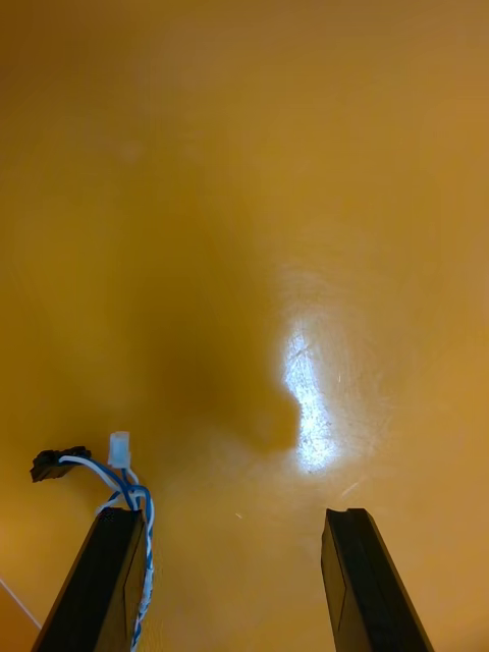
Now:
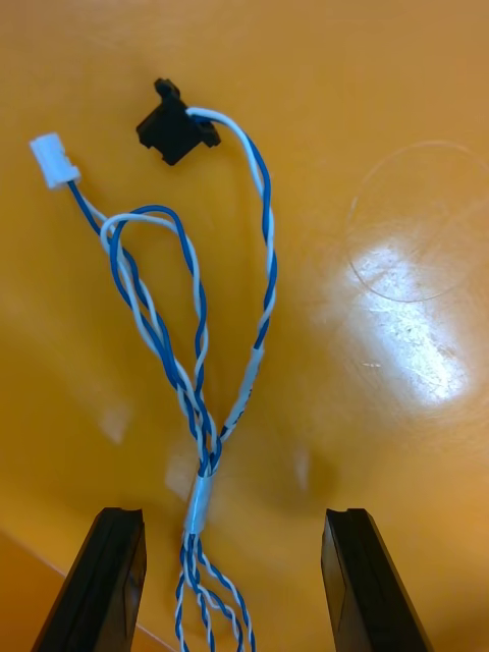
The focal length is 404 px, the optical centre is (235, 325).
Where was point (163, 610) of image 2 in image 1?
out of view
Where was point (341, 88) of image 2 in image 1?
[395, 362]
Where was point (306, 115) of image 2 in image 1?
[371, 371]
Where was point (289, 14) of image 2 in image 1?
[382, 319]
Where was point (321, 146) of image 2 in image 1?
[373, 389]
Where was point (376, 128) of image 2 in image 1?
[406, 387]
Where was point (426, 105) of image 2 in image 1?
[435, 382]
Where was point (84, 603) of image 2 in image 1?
on the gripper
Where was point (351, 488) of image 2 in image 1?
[314, 600]
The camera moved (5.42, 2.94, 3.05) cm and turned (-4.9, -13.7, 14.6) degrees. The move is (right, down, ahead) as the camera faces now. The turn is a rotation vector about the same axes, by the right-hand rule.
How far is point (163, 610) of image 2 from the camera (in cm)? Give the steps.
Match in image 1: out of view, so can't triangulate
Depth by eye: about 12.6 cm
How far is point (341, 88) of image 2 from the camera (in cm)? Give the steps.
Match in image 1: (395, 362)
Lens distortion: small
Corrected for the turn = (395, 362) rotated by (4.9, 13.7, -14.6) degrees = (520, 270)
Parallax in y = 270 - 88 = 182 px
Pixels from centre = 270 - 325 = -55 px
Depth = (focal length * move down - pixels from centre * move ahead) / parallax = (404 * 2.94 - (-55) * 3.05) / 182 = (1187.76 - (-167.75)) / 182 = 1355.51 / 182 = 7.4 cm
